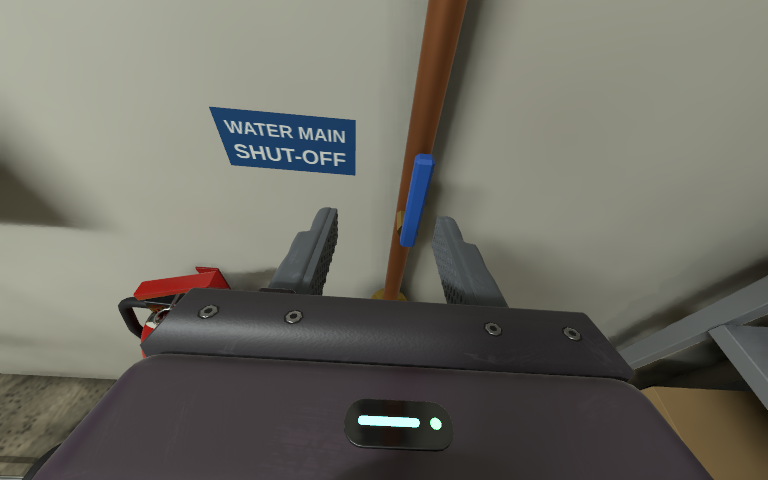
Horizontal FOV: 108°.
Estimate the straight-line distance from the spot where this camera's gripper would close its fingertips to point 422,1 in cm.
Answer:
19.0

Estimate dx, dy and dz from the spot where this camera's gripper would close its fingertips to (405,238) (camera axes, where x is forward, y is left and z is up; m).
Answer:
(0.131, -0.021, -0.006)

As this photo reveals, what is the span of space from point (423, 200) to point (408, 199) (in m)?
0.014

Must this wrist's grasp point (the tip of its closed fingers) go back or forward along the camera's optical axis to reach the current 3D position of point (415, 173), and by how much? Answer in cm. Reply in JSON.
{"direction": "forward", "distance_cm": 7.2}

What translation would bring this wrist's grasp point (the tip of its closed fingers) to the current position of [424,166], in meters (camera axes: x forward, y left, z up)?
(0.065, -0.032, 0.052)

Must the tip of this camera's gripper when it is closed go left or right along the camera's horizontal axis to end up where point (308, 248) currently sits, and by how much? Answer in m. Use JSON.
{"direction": "left", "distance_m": 0.033}

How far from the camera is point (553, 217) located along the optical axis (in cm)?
38.9

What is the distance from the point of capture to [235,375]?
55 millimetres

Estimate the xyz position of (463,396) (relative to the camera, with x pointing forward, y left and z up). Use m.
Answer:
(0.055, -0.016, -0.031)

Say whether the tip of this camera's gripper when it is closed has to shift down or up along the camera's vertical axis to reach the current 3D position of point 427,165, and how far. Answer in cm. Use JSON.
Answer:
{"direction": "up", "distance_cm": 5.3}

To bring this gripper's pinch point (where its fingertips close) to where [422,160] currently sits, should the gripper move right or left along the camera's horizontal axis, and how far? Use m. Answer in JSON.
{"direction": "right", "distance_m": 0.030}

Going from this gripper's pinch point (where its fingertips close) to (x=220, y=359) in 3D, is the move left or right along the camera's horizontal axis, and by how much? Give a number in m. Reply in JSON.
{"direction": "left", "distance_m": 0.035}

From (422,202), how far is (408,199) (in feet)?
0.043

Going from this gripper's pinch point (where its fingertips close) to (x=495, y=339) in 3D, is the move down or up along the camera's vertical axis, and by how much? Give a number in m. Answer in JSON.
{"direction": "down", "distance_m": 0.032}

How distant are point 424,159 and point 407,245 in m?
0.105

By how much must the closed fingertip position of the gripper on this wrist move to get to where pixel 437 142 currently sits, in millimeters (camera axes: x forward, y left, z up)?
(146, -58, 100)

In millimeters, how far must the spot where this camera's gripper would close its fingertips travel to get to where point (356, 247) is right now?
290

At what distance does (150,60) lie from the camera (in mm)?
257

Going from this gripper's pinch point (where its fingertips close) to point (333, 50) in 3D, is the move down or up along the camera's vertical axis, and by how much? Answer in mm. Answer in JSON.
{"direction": "up", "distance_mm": 159}

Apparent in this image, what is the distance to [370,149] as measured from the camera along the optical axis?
31.8 cm
